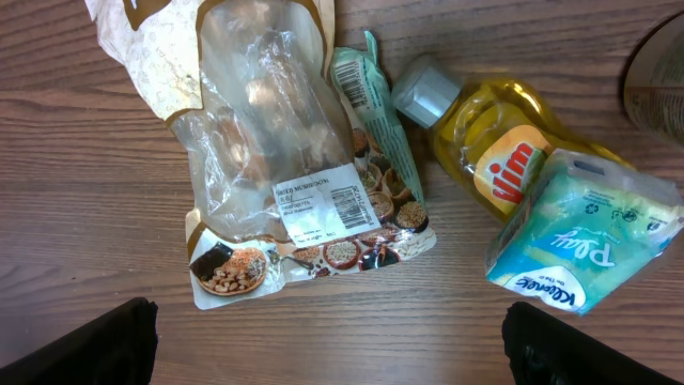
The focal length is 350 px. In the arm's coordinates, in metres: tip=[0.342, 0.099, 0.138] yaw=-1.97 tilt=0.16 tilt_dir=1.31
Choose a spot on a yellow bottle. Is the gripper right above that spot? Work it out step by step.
Yellow bottle: pixel (497, 132)
Where the gripper would land: (366, 189)
Gap right in the image ≈ 0.060 m
Gap up in the image ≈ 0.027 m
Image right, in the arm's axes = (cos(yaw), sin(yaw)) = (cos(-1.97), sin(-1.97)) = (-0.389, -0.921)
Image up, in the arm's axes = (-sin(yaw), cos(yaw)) = (0.921, -0.389)
Move = gap right × image right + gap up × image up = 0.060 × (-0.389, -0.921) + 0.027 × (0.921, -0.389) = (0.002, -0.066) m
Target = tip + move = (0.342, 0.099) + (0.002, -0.066) = (0.344, 0.033) m
Distance to move = √(0.002² + (-0.066)²) = 0.066 m
Lined up (within 0.02 m)? 0.066 ≥ 0.02, so no
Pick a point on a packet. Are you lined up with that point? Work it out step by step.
Packet: pixel (596, 219)
Where the gripper would land: (366, 189)
Gap right in the image ≈ 0.096 m
Gap up in the image ≈ 0.001 m
Image right, in the arm's axes = (cos(yaw), sin(yaw)) = (cos(-1.97), sin(-1.97)) = (-0.389, -0.921)
Image up, in the arm's axes = (-sin(yaw), cos(yaw)) = (0.921, -0.389)
Move = gap right × image right + gap up × image up = 0.096 × (-0.389, -0.921) + 0.001 × (0.921, -0.389) = (-0.036, -0.089) m
Target = tip + move = (0.342, 0.099) + (-0.036, -0.089) = (0.306, 0.010) m
Distance to move = √((-0.036)² + (-0.089)²) = 0.096 m
Lined up (within 0.02 m)? 0.096 ≥ 0.02, so no
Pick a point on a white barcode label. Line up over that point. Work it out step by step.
White barcode label: pixel (324, 203)
Where the gripper would land: (366, 189)
Gap right in the image ≈ -0.021 m
Gap up in the image ≈ -0.010 m
Image right, in the arm's axes = (cos(yaw), sin(yaw)) = (cos(-1.97), sin(-1.97)) = (-0.389, -0.921)
Image up, in the arm's axes = (-sin(yaw), cos(yaw)) = (0.921, -0.389)
Move = gap right × image right + gap up × image up = -0.021 × (-0.389, -0.921) + (-0.010) × (0.921, -0.389) = (-0.001, 0.023) m
Target = tip + move = (0.342, 0.099) + (-0.001, 0.023) = (0.341, 0.122) m
Distance to move = √((-0.001)² + 0.023²) = 0.023 m
Lined up before the move (within 0.02 m)? 0.023 ≥ 0.02, so no
